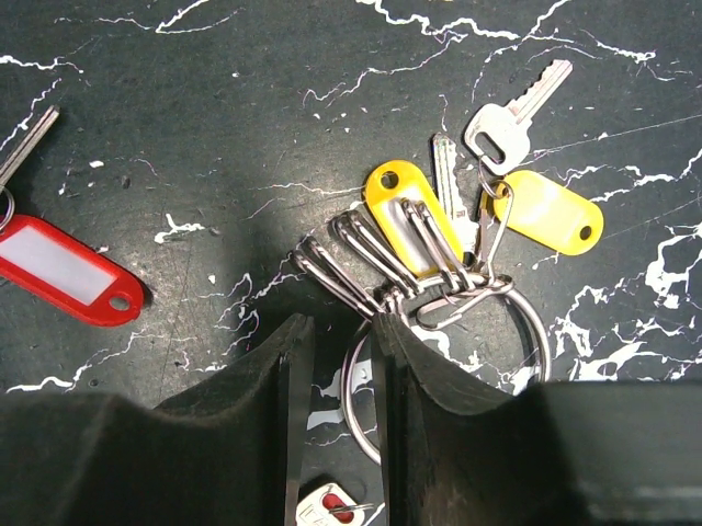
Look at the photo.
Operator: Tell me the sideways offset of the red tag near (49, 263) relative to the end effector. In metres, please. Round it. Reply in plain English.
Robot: Seen from the wrist camera, the red tag near (49, 263) is offset from the fingertips by 0.08 metres left.
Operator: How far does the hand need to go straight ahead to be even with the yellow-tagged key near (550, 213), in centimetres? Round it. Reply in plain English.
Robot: The approach-axis offset between the TCP and the yellow-tagged key near (550, 213) is 4 centimetres.
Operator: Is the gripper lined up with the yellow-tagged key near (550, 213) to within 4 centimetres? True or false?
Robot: False
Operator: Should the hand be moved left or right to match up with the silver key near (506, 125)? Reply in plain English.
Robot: To reach the silver key near (506, 125), the hand has to go right.
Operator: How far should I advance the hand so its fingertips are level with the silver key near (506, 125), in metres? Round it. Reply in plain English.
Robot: The approach depth from the fingertips to the silver key near (506, 125) is about 0.06 metres.
